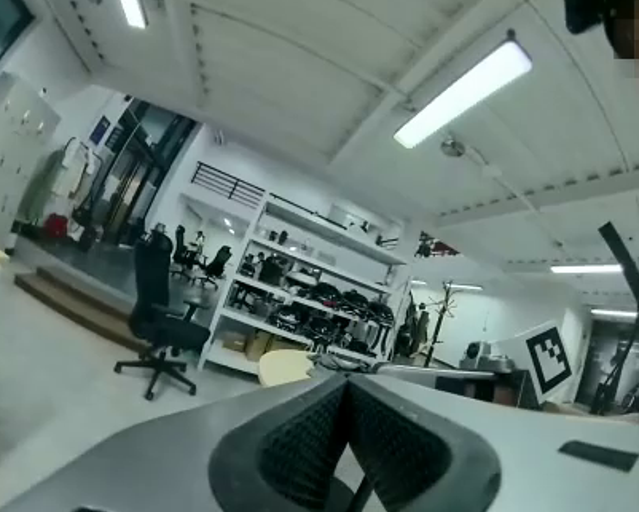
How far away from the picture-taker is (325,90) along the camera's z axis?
201.9 centimetres

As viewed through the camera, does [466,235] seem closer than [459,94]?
No

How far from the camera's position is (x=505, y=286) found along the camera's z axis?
190.22 inches

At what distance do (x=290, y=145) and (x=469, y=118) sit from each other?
7.045 ft

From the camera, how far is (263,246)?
2464 millimetres

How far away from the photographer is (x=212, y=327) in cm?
216.9

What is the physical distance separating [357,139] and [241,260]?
5.579 feet

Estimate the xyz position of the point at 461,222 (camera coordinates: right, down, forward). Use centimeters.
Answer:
(198.4, -48.1, 303.9)

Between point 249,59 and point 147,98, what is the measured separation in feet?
5.916

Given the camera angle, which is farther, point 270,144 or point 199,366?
point 270,144

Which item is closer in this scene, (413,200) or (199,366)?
(199,366)

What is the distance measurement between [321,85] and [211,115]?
160.1cm

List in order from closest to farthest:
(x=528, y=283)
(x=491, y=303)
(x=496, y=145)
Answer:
1. (x=496, y=145)
2. (x=528, y=283)
3. (x=491, y=303)

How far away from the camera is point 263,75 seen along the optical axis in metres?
2.071

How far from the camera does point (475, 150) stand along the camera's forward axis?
1690 millimetres

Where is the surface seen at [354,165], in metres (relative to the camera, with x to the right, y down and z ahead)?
(0.461, -1.227, 3.102)

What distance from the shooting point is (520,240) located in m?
3.009

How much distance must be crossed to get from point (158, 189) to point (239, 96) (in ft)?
17.860

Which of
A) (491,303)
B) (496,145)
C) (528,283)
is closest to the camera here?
(496,145)

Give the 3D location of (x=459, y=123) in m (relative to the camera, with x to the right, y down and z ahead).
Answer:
(1.205, -1.169, 1.751)

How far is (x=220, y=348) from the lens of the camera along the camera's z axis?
2471 mm

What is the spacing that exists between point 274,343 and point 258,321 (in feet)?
1.226

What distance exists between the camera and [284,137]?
298.6 centimetres
